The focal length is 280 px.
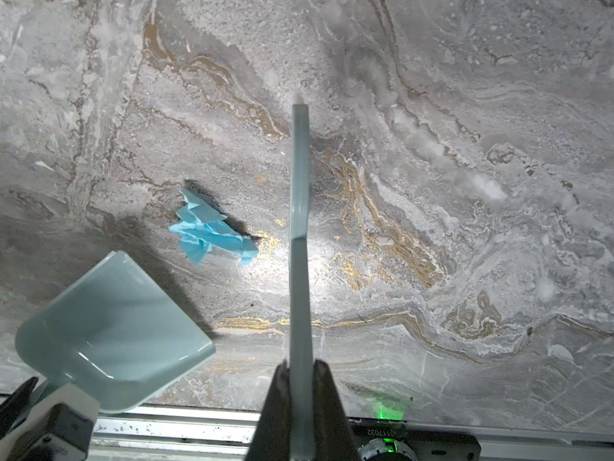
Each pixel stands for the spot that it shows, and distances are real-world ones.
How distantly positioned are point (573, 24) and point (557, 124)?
64 mm

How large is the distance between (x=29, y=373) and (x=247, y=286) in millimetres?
266

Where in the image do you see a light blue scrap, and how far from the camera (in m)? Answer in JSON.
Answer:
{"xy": [213, 229], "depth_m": 0.241}

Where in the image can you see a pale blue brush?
(301,194)

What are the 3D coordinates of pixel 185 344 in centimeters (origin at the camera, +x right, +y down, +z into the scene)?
(-12.3, 10.7, 28.5)

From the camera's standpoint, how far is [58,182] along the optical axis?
0.788ft

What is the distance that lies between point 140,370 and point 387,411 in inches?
10.38

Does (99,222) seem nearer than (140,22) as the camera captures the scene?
No

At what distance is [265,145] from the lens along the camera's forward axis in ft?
0.755

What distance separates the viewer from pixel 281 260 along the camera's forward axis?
0.261m

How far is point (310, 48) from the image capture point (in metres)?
0.209

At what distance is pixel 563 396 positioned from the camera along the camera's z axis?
0.303 m

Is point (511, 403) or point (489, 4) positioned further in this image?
point (511, 403)

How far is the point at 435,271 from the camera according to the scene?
0.863 ft

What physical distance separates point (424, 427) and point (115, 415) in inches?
13.70

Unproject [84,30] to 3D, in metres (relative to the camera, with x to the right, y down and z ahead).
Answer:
(-0.170, -0.143, 0.205)

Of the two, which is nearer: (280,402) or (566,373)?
(280,402)

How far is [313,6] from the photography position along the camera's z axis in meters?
0.200

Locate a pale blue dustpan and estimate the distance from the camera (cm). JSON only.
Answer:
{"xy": [112, 332], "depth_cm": 27.4}

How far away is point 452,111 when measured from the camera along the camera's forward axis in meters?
0.222
